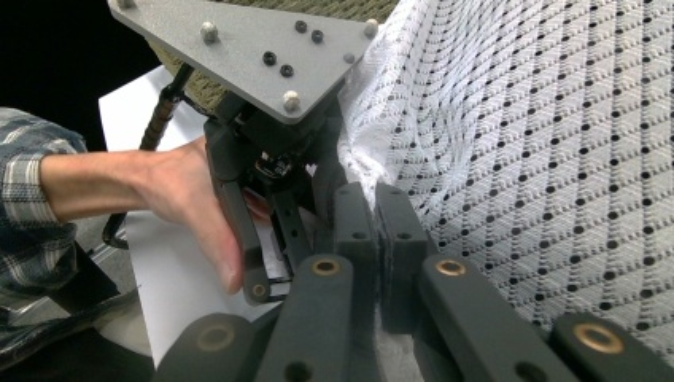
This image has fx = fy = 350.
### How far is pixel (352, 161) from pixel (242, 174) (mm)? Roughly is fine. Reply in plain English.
Somewhere around 59 mm.

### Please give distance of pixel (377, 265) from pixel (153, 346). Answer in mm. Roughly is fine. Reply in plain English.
I'd say 201 mm.

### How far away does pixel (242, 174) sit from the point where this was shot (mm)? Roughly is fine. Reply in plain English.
Close to 158 mm.

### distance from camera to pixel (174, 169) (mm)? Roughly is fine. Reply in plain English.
208 mm.

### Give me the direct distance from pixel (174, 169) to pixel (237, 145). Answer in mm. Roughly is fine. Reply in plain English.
About 74 mm.

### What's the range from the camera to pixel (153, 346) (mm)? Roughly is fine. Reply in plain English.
Around 217 mm.

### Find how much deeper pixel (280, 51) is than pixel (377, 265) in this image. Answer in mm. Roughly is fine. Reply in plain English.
About 46 mm.

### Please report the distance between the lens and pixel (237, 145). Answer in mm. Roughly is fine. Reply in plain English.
Pixel (237, 145) sits about 157 mm away.

